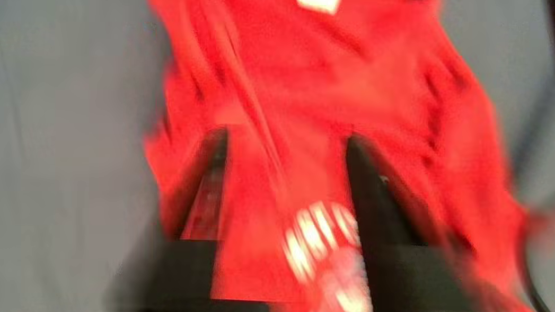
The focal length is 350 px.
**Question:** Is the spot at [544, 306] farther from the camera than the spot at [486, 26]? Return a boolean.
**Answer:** True

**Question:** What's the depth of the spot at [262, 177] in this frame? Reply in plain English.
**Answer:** The spot at [262, 177] lies at roughly 0.234 m from the camera.

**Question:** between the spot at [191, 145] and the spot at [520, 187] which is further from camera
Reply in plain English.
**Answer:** From the camera's viewpoint, the farther of the spot at [191, 145] and the spot at [520, 187] is the spot at [520, 187].

